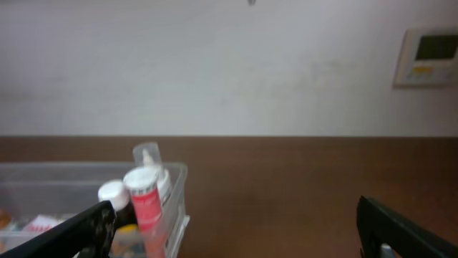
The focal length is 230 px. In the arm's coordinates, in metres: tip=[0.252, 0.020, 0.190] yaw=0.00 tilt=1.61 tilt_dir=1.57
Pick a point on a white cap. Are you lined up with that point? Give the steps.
White cap: at (113, 193)
Spot straight below the gripper: below the picture
Error right in the picture ≈ -0.133 m
Error up in the picture ≈ 0.136 m
Picture right, in the arm's axes = (cos(yaw), sin(yaw)) = (cos(0.00), sin(0.00)) = (1.000, 0.000)
Picture up, in the arm's axes = (-sin(yaw), cos(yaw)) = (0.000, 1.000)
Move = error right · picture right + error up · picture up = -0.133 · (1.000, 0.000) + 0.136 · (0.000, 1.000) = (-0.133, 0.136) m
Target = tip + move = (0.252, 0.020) + (-0.133, 0.136) = (0.119, 0.156) m
Distance to move = √((-0.133)² + 0.136²) = 0.190 m
Lined up (within 0.02 m)? 0.190 ≥ 0.02, so no
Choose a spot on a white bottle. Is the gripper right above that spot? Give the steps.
White bottle: at (164, 187)
Spot straight below the gripper: below the picture
Error right in the picture ≈ -0.084 m
Error up in the picture ≈ 0.167 m
Picture right, in the arm's axes = (cos(yaw), sin(yaw)) = (cos(0.00), sin(0.00)) = (1.000, 0.000)
Picture up, in the arm's axes = (-sin(yaw), cos(yaw)) = (0.000, 1.000)
Move = error right · picture right + error up · picture up = -0.084 · (1.000, 0.000) + 0.167 · (0.000, 1.000) = (-0.084, 0.167) m
Target = tip + move = (0.252, 0.020) + (-0.084, 0.167) = (0.168, 0.187) m
Distance to move = √((-0.084)² + 0.167²) = 0.187 m
Lined up (within 0.02 m)? 0.187 ≥ 0.02, so no
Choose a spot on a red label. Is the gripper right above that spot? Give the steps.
Red label: at (147, 201)
Spot straight below the gripper: below the picture
Error right in the picture ≈ -0.086 m
Error up in the picture ≈ 0.113 m
Picture right, in the arm's axes = (cos(yaw), sin(yaw)) = (cos(0.00), sin(0.00)) = (1.000, 0.000)
Picture up, in the arm's axes = (-sin(yaw), cos(yaw)) = (0.000, 1.000)
Move = error right · picture right + error up · picture up = -0.086 · (1.000, 0.000) + 0.113 · (0.000, 1.000) = (-0.086, 0.113) m
Target = tip + move = (0.252, 0.020) + (-0.086, 0.113) = (0.166, 0.133) m
Distance to move = √((-0.086)² + 0.113²) = 0.142 m
Lined up (within 0.02 m)? 0.142 ≥ 0.02, so no
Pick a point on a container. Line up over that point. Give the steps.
Container: at (45, 188)
Spot straight below the gripper: below the picture
Error right in the picture ≈ -0.301 m
Error up in the picture ≈ 0.227 m
Picture right, in the arm's axes = (cos(yaw), sin(yaw)) = (cos(0.00), sin(0.00)) = (1.000, 0.000)
Picture up, in the arm's axes = (-sin(yaw), cos(yaw)) = (0.000, 1.000)
Move = error right · picture right + error up · picture up = -0.301 · (1.000, 0.000) + 0.227 · (0.000, 1.000) = (-0.301, 0.227) m
Target = tip + move = (0.252, 0.020) + (-0.301, 0.227) = (-0.049, 0.247) m
Distance to move = √((-0.301)² + 0.227²) = 0.377 m
Lined up before the move (within 0.02 m)? 0.377 ≥ 0.02, so no
